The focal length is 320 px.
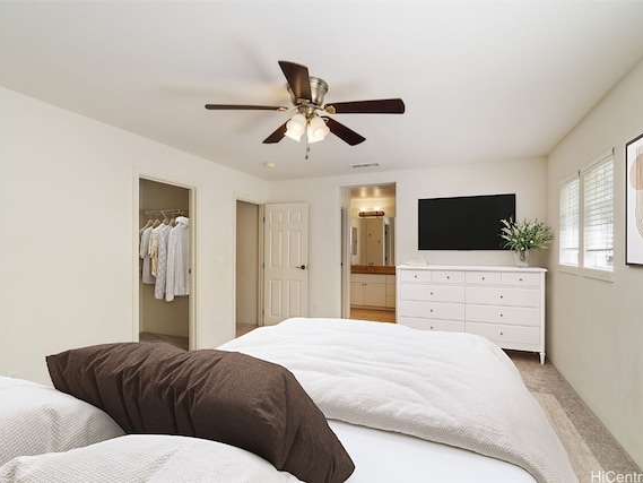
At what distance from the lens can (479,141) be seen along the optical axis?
330 centimetres

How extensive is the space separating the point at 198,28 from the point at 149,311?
4319 millimetres

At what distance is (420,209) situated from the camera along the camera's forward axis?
441cm

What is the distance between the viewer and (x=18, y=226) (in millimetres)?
2275

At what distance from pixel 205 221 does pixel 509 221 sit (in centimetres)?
377

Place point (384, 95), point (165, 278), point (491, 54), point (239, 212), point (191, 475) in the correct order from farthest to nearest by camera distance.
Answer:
point (239, 212), point (165, 278), point (384, 95), point (491, 54), point (191, 475)

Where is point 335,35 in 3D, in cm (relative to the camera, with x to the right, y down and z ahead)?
(7, -105, 163)

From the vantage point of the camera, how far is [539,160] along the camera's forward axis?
12.8 feet

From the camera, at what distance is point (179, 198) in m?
4.69

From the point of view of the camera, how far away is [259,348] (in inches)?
67.8

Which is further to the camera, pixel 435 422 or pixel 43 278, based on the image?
pixel 43 278

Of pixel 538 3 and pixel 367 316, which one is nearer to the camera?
pixel 538 3

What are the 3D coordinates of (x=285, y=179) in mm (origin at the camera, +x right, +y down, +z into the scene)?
(-576, -995, 5126)

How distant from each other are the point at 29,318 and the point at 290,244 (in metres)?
3.21

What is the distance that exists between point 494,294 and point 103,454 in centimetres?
391

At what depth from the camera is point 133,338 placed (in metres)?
3.05

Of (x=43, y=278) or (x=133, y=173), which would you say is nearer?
(x=43, y=278)

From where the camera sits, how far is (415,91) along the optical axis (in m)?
2.21

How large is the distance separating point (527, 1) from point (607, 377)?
94.1 inches

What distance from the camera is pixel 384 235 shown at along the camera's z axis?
6.77m

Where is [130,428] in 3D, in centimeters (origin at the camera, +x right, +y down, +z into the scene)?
(-48, 47, 81)

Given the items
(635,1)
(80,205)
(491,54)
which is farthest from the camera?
(80,205)

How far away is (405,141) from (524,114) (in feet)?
3.49
